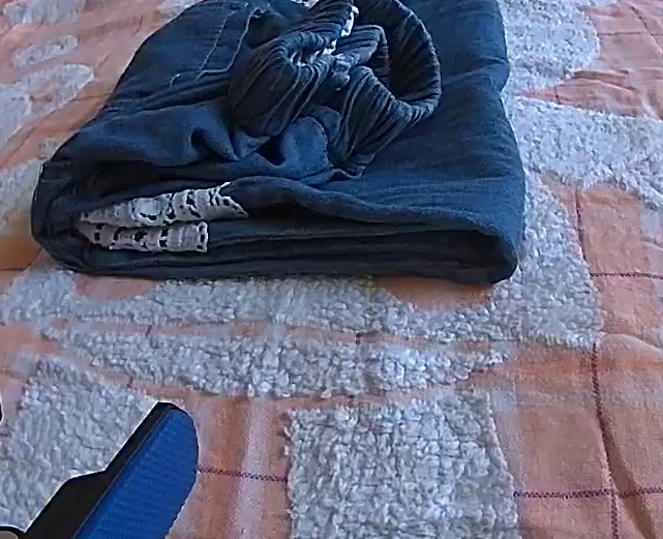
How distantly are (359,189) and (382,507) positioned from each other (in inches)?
4.83

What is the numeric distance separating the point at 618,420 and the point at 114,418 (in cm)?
15.9

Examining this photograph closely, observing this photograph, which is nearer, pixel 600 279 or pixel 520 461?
pixel 520 461

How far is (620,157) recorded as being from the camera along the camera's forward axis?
0.833 feet

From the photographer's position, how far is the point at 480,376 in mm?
191

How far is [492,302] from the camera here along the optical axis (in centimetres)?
20.6

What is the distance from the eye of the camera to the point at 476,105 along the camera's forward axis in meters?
0.259

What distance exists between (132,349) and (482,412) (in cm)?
12.1

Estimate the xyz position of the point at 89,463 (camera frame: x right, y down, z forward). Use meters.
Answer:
(-0.081, 0.063, 0.190)

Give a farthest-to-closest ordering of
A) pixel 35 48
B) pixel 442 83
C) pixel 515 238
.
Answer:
pixel 35 48 > pixel 442 83 > pixel 515 238

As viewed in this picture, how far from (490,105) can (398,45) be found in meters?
0.063

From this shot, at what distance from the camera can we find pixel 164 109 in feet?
0.799

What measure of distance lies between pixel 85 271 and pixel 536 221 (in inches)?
7.13

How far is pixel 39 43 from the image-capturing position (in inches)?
20.31

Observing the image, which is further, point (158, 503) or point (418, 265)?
point (418, 265)

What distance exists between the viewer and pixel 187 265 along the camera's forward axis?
0.238 meters

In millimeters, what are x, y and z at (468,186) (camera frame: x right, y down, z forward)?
(48, -29, 218)

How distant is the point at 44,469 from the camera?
18.9 centimetres

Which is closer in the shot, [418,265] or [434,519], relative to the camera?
[434,519]

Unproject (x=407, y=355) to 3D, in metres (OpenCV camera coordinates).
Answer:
(0.023, 0.027, 0.199)

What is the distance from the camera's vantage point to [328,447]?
0.183 m

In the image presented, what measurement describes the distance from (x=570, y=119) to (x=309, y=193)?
150 mm

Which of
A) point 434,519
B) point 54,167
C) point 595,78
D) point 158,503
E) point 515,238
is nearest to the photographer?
point 158,503
